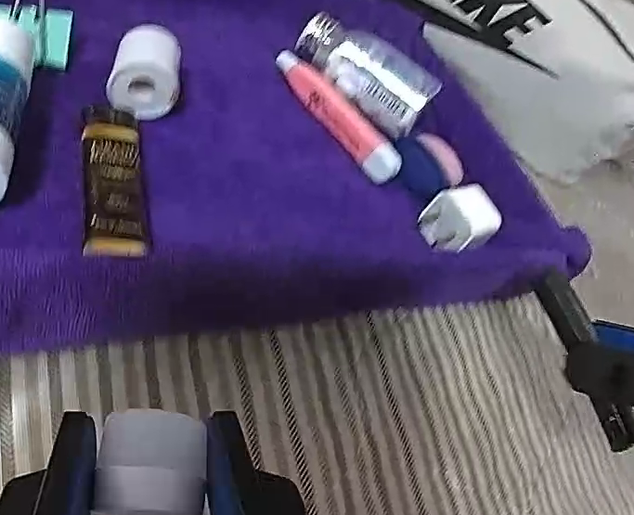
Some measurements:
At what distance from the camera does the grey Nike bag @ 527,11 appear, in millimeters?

Looks like 346 mm.

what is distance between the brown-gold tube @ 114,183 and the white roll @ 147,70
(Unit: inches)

About 2.2 in.

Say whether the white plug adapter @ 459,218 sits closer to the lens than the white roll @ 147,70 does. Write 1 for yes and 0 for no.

0

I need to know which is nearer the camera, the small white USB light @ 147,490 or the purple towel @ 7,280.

Pretty sure it's the small white USB light.

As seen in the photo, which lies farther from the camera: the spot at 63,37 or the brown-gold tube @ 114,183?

The spot at 63,37, it's more distant.

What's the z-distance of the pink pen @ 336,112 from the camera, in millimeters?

I'd say 285 mm.

